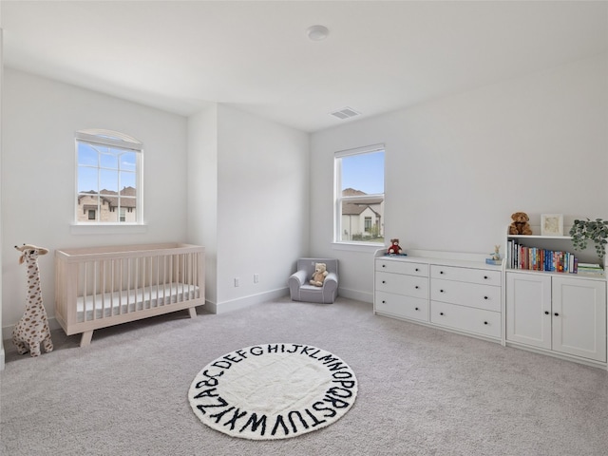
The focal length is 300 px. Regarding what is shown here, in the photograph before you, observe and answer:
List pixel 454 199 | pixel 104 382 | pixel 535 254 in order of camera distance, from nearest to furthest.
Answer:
1. pixel 104 382
2. pixel 535 254
3. pixel 454 199

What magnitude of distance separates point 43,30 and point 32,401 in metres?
2.54

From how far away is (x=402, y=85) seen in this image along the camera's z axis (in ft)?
10.1

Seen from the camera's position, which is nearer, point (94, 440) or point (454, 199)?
point (94, 440)

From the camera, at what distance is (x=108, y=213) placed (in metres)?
3.46

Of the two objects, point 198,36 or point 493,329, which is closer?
point 198,36

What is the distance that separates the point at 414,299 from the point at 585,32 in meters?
2.61

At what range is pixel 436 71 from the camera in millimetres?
2795

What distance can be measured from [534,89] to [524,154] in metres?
0.60

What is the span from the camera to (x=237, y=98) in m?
3.44

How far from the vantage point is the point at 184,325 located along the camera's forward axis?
3176mm

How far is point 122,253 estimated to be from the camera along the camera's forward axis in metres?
2.88

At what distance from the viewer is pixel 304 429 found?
62.7 inches

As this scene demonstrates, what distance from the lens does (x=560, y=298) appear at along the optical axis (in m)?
2.41

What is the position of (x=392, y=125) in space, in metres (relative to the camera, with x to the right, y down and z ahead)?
(1.14, -1.31, 3.84)

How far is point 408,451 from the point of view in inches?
57.2

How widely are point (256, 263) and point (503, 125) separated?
10.6 ft

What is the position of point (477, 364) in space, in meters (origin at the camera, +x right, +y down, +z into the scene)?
(1.35, 1.06, 2.34)

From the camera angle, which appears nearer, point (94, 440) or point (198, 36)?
point (94, 440)

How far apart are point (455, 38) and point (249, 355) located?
2.96 m

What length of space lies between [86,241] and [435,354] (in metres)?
3.63

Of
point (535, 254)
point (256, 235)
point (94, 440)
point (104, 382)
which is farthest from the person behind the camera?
point (256, 235)

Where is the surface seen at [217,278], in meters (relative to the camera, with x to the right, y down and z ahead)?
(-1.05, 0.61, 3.61)
